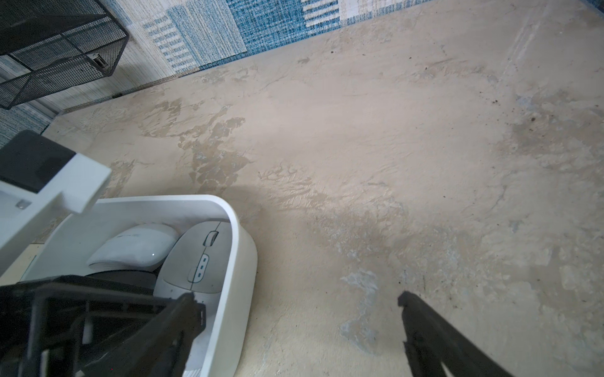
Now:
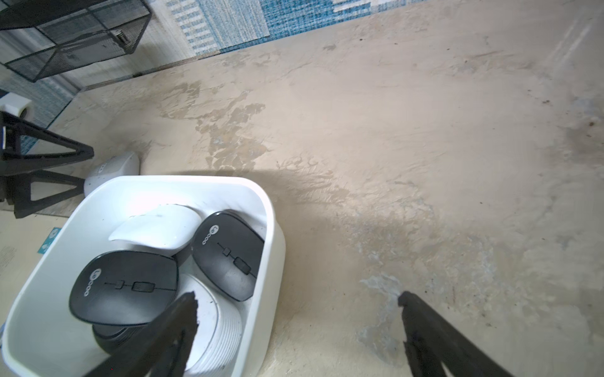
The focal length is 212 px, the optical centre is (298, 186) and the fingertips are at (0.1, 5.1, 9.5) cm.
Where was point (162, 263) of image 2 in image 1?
[142, 278]
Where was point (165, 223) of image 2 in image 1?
[142, 242]
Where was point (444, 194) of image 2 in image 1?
[412, 191]
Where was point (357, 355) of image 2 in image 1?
[340, 349]
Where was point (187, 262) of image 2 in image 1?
[165, 275]
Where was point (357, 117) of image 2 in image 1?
[331, 125]
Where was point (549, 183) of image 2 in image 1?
[500, 174]
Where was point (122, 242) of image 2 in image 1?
[101, 264]
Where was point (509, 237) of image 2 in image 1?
[469, 225]
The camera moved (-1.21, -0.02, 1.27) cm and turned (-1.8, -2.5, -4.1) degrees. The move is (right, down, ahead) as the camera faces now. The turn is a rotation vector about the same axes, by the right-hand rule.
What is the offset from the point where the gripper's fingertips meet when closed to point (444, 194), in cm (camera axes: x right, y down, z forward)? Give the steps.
Same point in image 1: (412, 191)
Lens distortion: small
With the camera's turn undone = (412, 191) rotated by (1.8, 2.5, 4.1) degrees = (424, 193)
Shift in x = 424 - 444 = -20 px
Pixels from centre = 424 - 298 = 126 px
Depth = (focal length × move right - pixels from centre × move ahead) / shift = (212 × (-1.21) - 126 × 1.27) / (-20) = (-256.52 - 160.02) / (-20) = -416.54 / (-20) = 20.8 cm
Right of the camera = (x - centre x) × depth / focal length = (444 - 298) × 20.8 / 212 = 14.3 cm
Down from the camera = (y - centre y) × depth / focal length = (194 - 186) × 20.8 / 212 = 0.8 cm
From the fingertips = (right, down, depth) - fingertips = (14.3, 0.8, 20.8) - (0.1, 5.1, 9.5) = (14.2, -4.3, 11.3) cm
Would the fingertips close on that exact spot? no
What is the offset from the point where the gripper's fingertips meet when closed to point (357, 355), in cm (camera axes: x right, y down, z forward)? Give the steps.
Same point in image 1: (340, 349)
Lens distortion: small
With the camera's turn undone = (340, 349) rotated by (1.8, 2.5, 4.1) degrees = (337, 343)
Shift in x = 337 - 357 = -20 px
Pixels from centre = 337 - 298 = 39 px
Depth = (focal length × move right - pixels from centre × move ahead) / shift = (212 × (-1.21) - 39 × 1.27) / (-20) = (-256.52 - 49.53) / (-20) = -306.05 / (-20) = 15.3 cm
Right of the camera ≈ 4.3 cm
Down from the camera ≈ 11.4 cm
From the fingertips = (right, down, depth) - fingertips = (4.3, 11.4, 15.3) - (0.1, 5.1, 9.5) = (4.2, 6.3, 5.8) cm
Would the fingertips close on that exact spot? no
